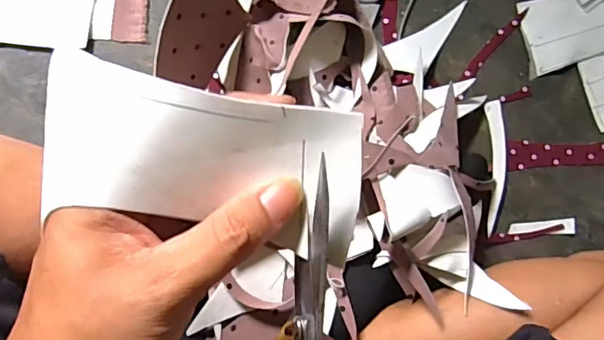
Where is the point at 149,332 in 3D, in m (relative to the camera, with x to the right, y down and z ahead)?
(-0.054, 0.058, 0.176)

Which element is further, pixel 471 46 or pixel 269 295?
pixel 471 46

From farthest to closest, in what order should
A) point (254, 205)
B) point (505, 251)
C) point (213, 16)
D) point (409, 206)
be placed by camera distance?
point (505, 251)
point (213, 16)
point (409, 206)
point (254, 205)

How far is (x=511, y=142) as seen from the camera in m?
0.517

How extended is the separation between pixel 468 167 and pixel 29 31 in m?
0.441

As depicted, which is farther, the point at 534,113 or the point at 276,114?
the point at 534,113

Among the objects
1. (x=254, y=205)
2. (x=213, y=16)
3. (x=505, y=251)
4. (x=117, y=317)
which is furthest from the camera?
(x=505, y=251)

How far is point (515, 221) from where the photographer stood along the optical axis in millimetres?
518

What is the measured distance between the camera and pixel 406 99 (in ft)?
1.532

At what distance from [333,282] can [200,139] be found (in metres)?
0.242

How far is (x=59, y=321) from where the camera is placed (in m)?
0.171

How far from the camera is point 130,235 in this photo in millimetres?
192

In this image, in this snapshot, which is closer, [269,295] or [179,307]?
[179,307]

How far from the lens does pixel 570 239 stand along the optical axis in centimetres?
53.0

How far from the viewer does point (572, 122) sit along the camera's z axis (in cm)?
52.8

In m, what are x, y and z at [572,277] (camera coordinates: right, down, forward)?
(0.228, 0.091, 0.417)

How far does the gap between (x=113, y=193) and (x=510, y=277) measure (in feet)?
1.177

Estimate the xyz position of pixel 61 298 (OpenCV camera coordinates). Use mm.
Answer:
(-84, 45, 173)

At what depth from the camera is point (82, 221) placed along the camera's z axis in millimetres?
182

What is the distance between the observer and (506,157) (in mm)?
511

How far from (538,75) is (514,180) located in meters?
0.115

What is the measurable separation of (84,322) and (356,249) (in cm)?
27.4

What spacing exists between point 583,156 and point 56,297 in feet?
1.739
